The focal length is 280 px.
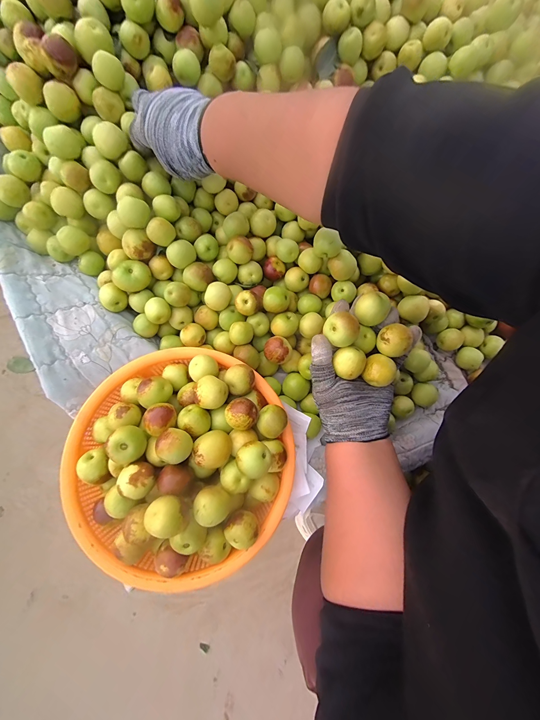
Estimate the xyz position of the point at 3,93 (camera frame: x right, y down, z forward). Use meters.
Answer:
(-0.386, -0.386, 0.404)

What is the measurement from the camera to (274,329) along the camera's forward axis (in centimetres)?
40.1

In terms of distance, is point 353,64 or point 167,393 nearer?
point 167,393

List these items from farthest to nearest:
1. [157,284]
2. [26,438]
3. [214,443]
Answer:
[26,438], [157,284], [214,443]

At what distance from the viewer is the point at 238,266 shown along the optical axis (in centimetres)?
41.8

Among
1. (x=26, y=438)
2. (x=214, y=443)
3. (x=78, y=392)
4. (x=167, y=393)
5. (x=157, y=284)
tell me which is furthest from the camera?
(x=26, y=438)

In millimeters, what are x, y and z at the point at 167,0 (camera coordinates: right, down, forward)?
(-127, -446, 347)

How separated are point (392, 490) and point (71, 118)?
60.3cm

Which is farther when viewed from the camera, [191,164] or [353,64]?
[353,64]

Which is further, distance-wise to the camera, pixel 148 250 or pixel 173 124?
pixel 148 250

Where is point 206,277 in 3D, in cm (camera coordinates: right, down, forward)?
(-9.2, -11.9, 40.4)

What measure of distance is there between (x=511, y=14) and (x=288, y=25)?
0.33 metres

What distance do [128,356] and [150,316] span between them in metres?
0.06

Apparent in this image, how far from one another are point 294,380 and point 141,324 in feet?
0.78

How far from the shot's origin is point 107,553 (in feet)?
1.01

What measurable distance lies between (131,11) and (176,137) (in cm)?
20.5

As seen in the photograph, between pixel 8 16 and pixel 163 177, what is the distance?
0.27 m

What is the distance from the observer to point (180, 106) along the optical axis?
304mm

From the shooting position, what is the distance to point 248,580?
0.78 metres

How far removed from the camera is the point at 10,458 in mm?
786

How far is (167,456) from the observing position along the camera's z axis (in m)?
0.28

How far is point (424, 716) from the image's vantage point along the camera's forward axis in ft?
0.45

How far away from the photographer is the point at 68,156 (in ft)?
1.19
